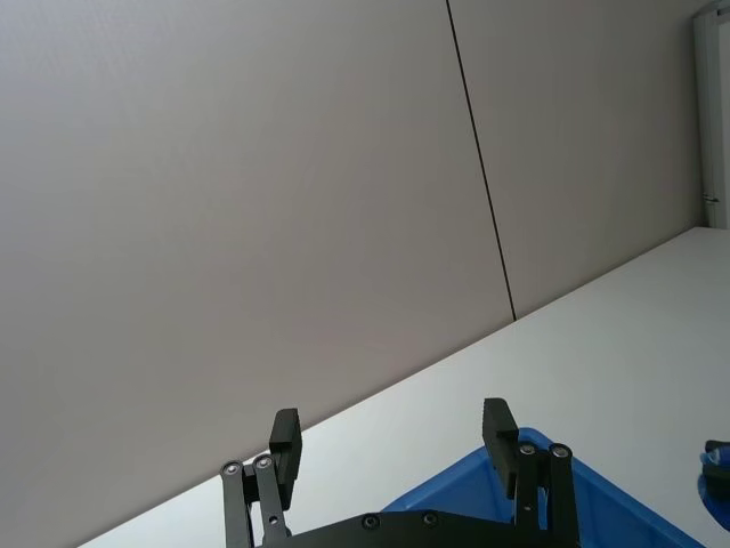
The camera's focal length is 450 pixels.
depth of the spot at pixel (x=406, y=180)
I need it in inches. 23
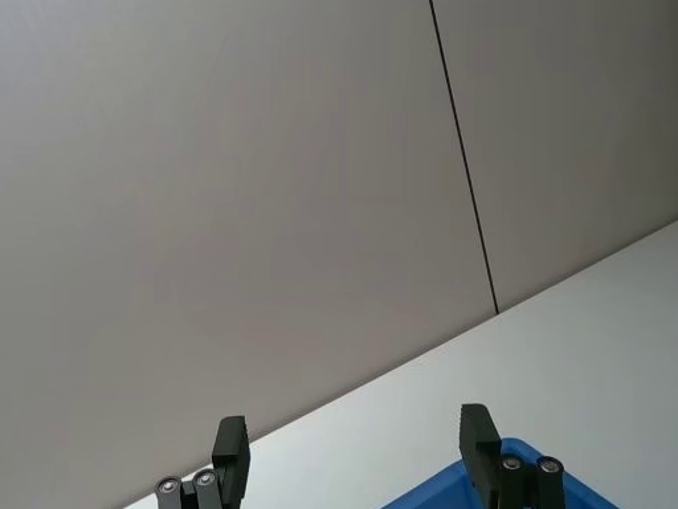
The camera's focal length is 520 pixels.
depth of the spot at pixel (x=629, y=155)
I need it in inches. 29
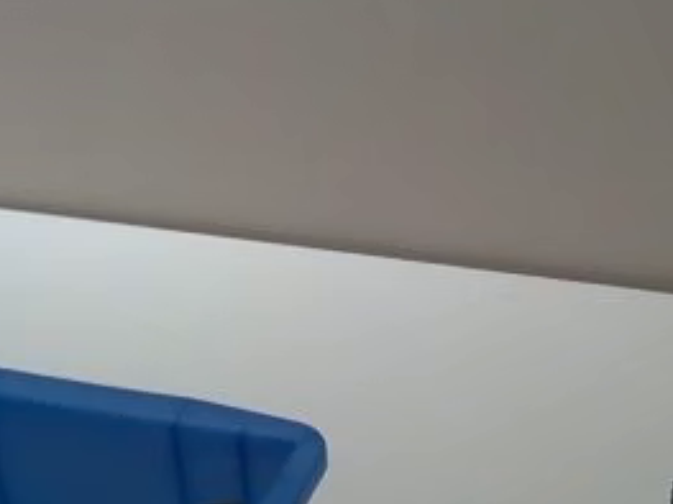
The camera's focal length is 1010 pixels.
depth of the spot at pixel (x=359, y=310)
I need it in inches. 21
